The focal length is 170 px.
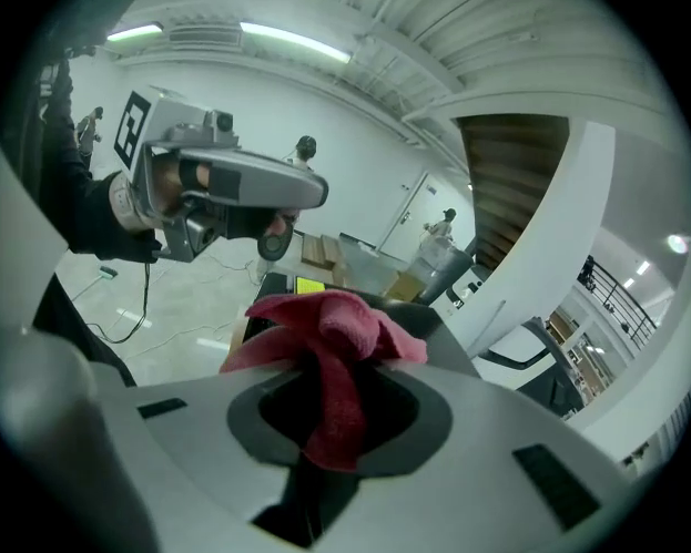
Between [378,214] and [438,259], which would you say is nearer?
[438,259]

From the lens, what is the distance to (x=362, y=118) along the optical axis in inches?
85.58

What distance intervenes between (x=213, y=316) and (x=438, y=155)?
438.9cm

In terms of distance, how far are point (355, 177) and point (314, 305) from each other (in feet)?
10.91

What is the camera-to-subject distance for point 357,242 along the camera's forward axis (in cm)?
366.4

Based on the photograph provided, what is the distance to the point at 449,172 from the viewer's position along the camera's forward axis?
9.640ft

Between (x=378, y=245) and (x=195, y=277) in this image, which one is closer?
(x=195, y=277)

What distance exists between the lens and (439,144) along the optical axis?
2023mm

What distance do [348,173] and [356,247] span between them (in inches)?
58.73

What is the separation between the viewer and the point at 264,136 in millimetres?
2104

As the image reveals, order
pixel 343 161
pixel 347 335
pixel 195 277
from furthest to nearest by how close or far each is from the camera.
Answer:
pixel 343 161, pixel 195 277, pixel 347 335

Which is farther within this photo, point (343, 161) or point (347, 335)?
point (343, 161)

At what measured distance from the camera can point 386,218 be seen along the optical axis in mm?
3461

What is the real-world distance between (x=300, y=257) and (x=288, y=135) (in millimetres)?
2098

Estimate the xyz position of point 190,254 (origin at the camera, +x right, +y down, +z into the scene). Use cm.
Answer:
(-14.4, -2.0, 12.0)

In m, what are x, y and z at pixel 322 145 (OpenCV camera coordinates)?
(-0.382, -2.235, 2.395)

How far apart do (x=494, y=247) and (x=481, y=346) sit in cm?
202.7

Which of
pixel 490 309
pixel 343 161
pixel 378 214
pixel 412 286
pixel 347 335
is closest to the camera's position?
pixel 347 335

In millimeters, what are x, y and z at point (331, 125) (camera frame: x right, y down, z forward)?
(-219, -2511, 2199)

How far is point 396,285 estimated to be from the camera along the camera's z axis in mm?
2085

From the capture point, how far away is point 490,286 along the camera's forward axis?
2.816 ft

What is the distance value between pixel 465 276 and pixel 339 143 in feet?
9.19

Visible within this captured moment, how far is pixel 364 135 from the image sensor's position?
2.38 meters
